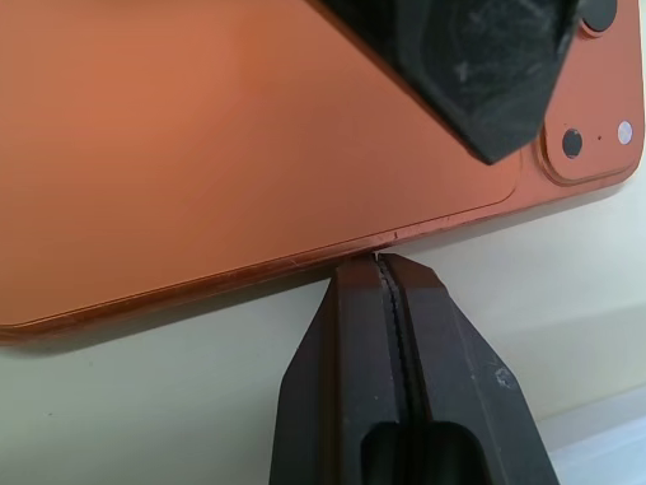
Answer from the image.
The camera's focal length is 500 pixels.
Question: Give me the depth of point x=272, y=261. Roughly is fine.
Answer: Its depth is about 0.09 m.

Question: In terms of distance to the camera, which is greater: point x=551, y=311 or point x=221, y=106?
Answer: Point x=551, y=311 is the more distant one.

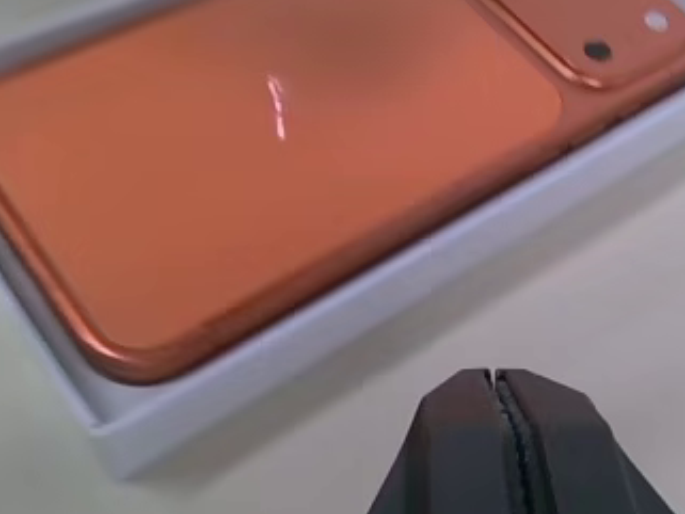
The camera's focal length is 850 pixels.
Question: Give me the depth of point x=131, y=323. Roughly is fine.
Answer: Its depth is about 0.16 m.

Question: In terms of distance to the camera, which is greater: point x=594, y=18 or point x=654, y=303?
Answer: Point x=594, y=18 is the more distant one.

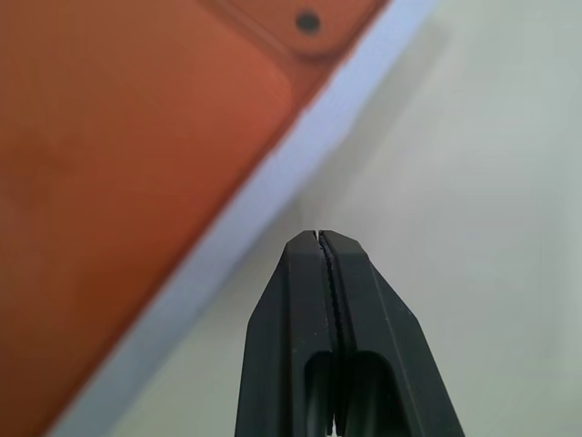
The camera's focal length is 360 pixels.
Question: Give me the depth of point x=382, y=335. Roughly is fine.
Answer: Its depth is about 0.06 m.

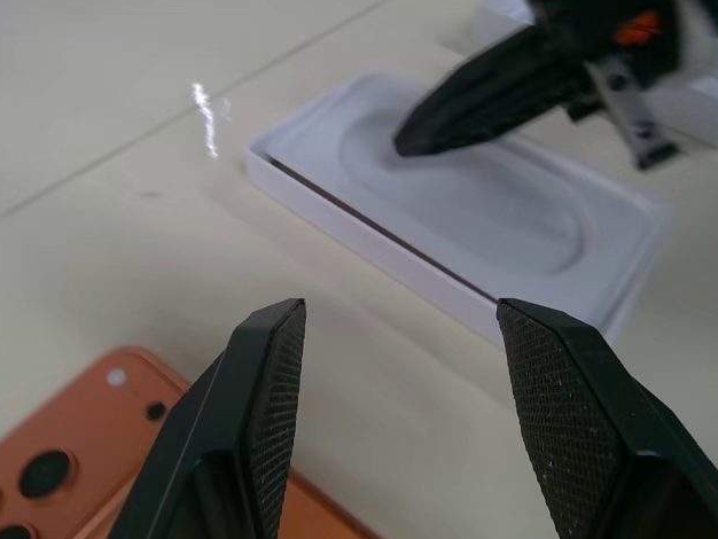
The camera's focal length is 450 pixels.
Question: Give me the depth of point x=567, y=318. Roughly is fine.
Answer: Its depth is about 0.08 m.

